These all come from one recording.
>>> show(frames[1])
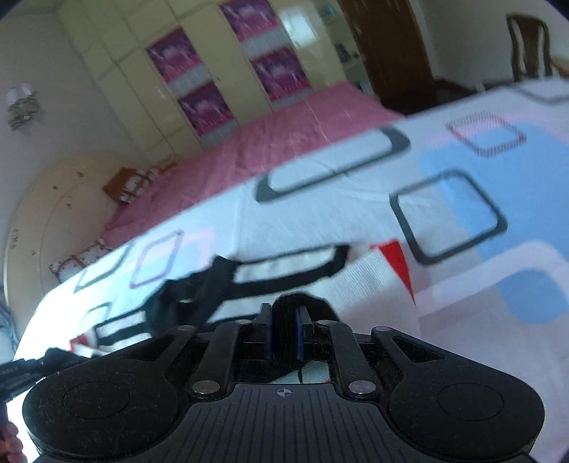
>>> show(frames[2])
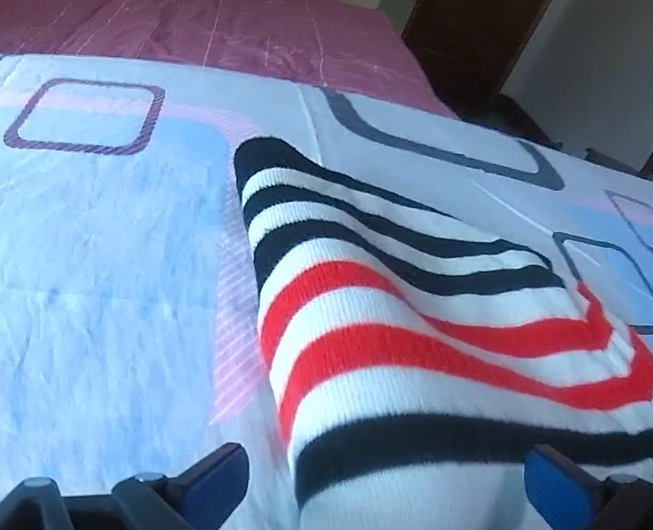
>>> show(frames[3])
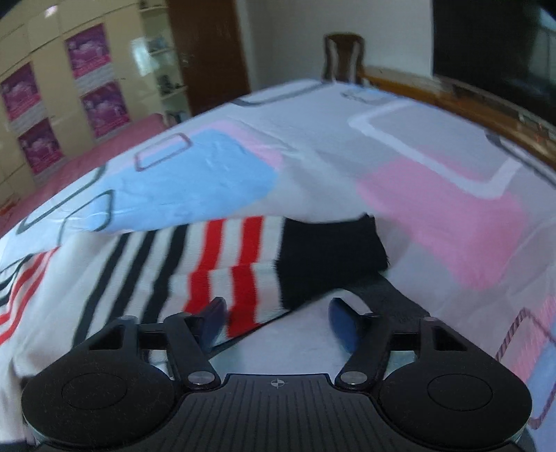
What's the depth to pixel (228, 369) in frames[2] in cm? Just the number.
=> 23
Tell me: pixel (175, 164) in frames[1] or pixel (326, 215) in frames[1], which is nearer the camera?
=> pixel (326, 215) in frames[1]
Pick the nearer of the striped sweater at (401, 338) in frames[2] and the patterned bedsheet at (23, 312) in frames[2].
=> striped sweater
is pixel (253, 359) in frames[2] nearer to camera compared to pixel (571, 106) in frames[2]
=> yes
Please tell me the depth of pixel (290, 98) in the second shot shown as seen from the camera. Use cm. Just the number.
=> 46
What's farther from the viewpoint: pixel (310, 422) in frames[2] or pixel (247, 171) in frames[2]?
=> pixel (247, 171) in frames[2]
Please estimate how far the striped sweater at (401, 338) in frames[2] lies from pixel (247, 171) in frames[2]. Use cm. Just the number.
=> 13
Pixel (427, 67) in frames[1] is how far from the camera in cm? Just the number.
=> 234
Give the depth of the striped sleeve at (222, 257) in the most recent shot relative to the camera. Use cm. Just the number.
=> 20
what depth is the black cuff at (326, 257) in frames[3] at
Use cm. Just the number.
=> 18
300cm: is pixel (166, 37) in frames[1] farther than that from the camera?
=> no
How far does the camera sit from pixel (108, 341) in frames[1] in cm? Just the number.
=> 33
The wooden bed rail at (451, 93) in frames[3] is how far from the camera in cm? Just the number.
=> 99
